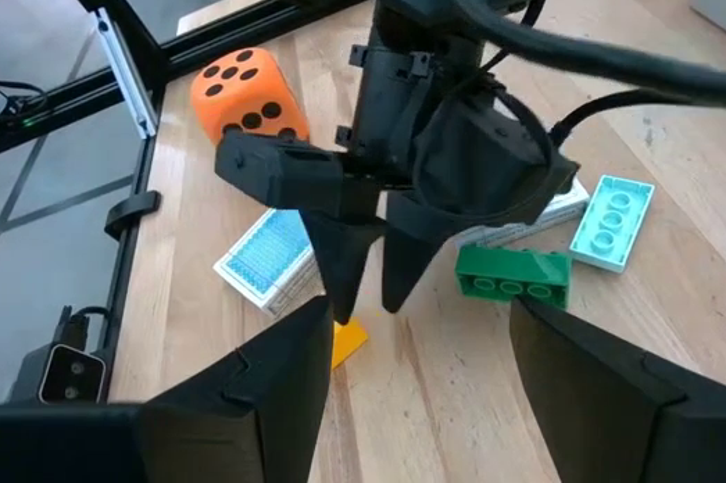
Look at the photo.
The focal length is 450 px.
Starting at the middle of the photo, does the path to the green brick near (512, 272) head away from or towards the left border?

Away from.

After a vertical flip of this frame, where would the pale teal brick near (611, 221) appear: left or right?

Right.

